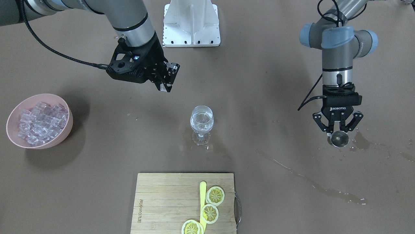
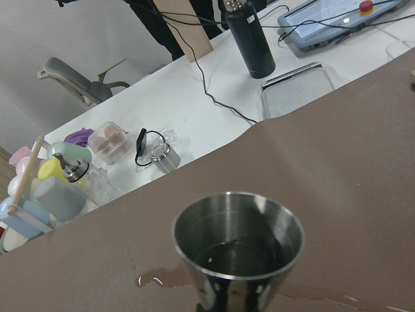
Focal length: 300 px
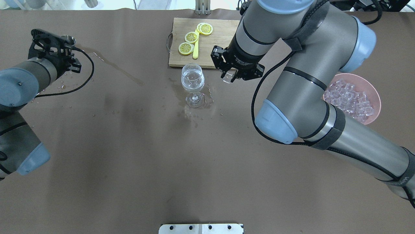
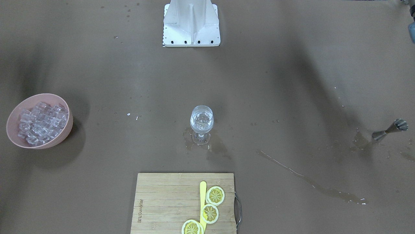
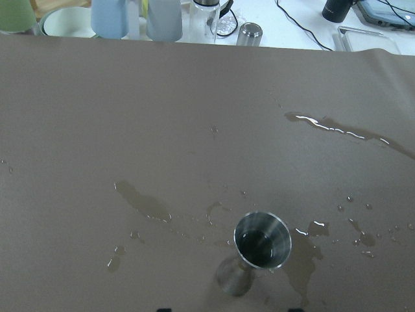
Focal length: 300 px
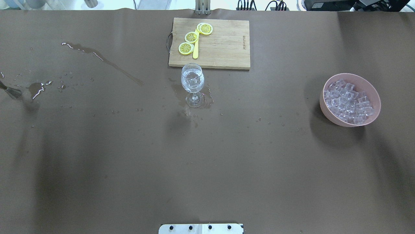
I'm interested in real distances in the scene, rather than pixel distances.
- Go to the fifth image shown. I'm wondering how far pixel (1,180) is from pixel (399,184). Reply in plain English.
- I'd say 537 millimetres.
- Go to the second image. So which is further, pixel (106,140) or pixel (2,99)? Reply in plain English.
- It's pixel (2,99).
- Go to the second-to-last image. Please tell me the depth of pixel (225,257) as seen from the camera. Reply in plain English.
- The camera is 345 millimetres from pixel (225,257).
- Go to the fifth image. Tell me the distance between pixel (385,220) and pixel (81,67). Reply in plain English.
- Looks like 508 millimetres.
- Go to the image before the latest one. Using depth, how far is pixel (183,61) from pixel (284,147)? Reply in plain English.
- Somewhere around 238 millimetres.
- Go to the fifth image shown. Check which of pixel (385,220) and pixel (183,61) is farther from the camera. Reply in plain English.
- Pixel (183,61) lies farther out.
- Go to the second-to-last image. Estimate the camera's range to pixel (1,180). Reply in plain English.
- That's 363 millimetres.
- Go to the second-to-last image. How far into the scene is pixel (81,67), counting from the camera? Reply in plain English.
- The depth is 492 millimetres.
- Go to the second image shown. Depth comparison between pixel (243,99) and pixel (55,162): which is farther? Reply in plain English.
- Pixel (243,99) is further away.
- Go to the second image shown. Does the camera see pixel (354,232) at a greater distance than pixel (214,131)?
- No
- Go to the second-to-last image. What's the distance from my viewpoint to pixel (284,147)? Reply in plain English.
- Somewhere near 453 millimetres.
